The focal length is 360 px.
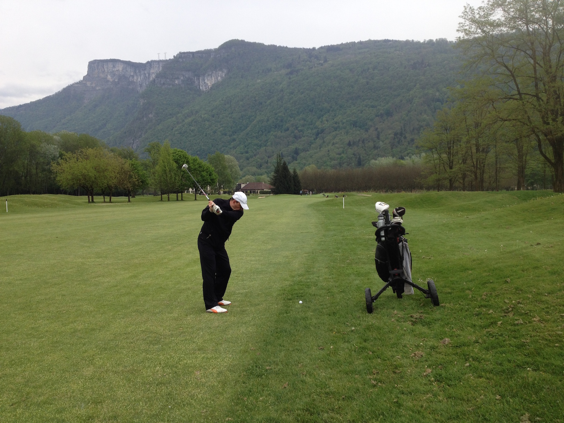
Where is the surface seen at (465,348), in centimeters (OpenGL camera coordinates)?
(259, -194, -513)

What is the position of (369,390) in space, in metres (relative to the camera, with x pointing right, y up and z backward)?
(1.04, -2.14, -4.32)

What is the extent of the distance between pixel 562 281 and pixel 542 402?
3813mm

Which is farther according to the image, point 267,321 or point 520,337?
point 267,321

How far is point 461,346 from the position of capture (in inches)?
206

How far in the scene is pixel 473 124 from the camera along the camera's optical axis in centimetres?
5578

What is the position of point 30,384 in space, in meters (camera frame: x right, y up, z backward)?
(-3.13, -2.16, -4.51)

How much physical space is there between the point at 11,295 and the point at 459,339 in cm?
958

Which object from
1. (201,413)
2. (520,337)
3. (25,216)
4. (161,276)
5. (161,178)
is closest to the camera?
(201,413)

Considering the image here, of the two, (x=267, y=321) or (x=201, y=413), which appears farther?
(x=267, y=321)

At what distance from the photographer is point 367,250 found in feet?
47.4

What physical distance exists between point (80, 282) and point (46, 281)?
0.99 meters

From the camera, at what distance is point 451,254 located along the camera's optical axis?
12.4m

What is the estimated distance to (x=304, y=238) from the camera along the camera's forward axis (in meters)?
18.8

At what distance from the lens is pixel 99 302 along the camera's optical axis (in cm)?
807

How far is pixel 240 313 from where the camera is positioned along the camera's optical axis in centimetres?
741

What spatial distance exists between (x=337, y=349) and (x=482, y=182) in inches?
2503

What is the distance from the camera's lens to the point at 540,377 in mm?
4109

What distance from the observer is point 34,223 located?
26.9 m

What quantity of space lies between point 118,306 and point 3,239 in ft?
47.0

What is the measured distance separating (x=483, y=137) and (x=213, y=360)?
53.2 m

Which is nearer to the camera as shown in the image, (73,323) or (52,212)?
(73,323)

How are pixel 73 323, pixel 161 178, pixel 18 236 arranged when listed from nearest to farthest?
pixel 73 323 < pixel 18 236 < pixel 161 178
